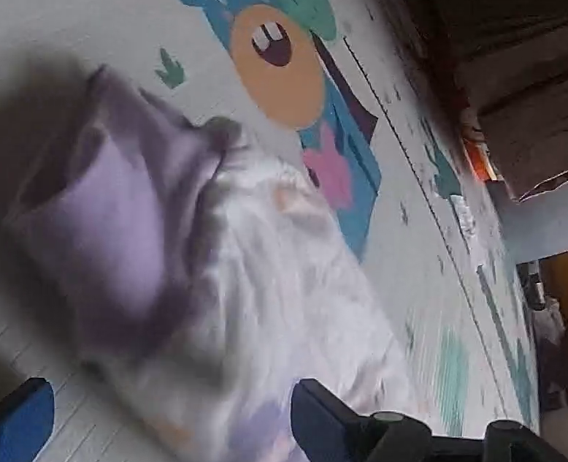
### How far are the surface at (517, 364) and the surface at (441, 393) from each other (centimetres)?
62.8 cm

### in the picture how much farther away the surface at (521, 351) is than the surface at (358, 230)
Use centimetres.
71.7 cm

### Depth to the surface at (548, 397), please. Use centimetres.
150.0 cm

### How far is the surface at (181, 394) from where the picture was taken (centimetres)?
15.1 cm

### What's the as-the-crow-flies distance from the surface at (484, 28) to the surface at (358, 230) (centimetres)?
82.8 cm

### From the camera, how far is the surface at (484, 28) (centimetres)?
102.4 cm

